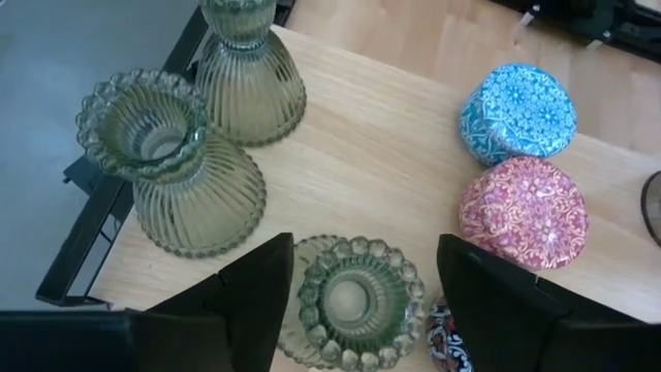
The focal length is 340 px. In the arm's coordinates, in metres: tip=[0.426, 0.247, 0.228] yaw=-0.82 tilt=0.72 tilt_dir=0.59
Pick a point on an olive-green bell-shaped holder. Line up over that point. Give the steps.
Olive-green bell-shaped holder: at (359, 303)
Spot straight below the gripper: (364, 248)
Offset right in the picture ≈ -0.001 m
Offset up in the picture ≈ -0.017 m
Picture right, in the arm's axes = (cos(yaw), sin(yaw)) = (cos(-0.82), sin(-0.82)) = (0.682, -0.731)
Picture up, in the arm's axes = (-sin(yaw), cos(yaw)) = (0.731, 0.682)
Move = offset right * picture right + offset up * picture up = -0.001 * (0.682, -0.731) + (-0.017) * (0.731, 0.682) = (-0.013, -0.011) m
Target = tip + move = (0.426, 0.247) + (-0.013, -0.011) = (0.413, 0.236) m
Length of the move = sqrt((-0.013)^2 + (-0.011)^2) = 0.017 m
Lined up before the move (within 0.02 m)? 0.017 < 0.02, so yes
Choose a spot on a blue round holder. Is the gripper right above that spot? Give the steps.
Blue round holder: at (517, 112)
Spot straight below the gripper: (364, 248)
Offset right in the picture ≈ 0.104 m
Offset up in the picture ≈ 0.089 m
Picture right, in the arm's axes = (cos(yaw), sin(yaw)) = (cos(-0.82), sin(-0.82)) = (0.682, -0.731)
Picture up, in the arm's axes = (-sin(yaw), cos(yaw)) = (0.731, 0.682)
Move = offset right * picture right + offset up * picture up = 0.104 * (0.682, -0.731) + 0.089 * (0.731, 0.682) = (0.136, -0.015) m
Target = tip + move = (0.426, 0.247) + (0.136, -0.015) = (0.562, 0.232) m
Length of the move = sqrt(0.136^2 + (-0.015)^2) = 0.137 m
Lined up (within 0.02 m)? 0.137 >= 0.02, so no
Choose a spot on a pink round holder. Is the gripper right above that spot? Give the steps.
Pink round holder: at (524, 211)
Spot straight below the gripper: (364, 248)
Offset right in the picture ≈ 0.097 m
Offset up in the picture ≈ 0.030 m
Picture right, in the arm's axes = (cos(yaw), sin(yaw)) = (cos(-0.82), sin(-0.82)) = (0.682, -0.731)
Picture up, in the arm's axes = (-sin(yaw), cos(yaw)) = (0.731, 0.682)
Move = offset right * picture right + offset up * picture up = 0.097 * (0.682, -0.731) + 0.030 * (0.731, 0.682) = (0.088, -0.050) m
Target = tip + move = (0.426, 0.247) + (0.088, -0.050) = (0.514, 0.197) m
Length of the move = sqrt(0.088^2 + (-0.050)^2) = 0.101 m
Lined up (within 0.02 m)? 0.101 >= 0.02, so no
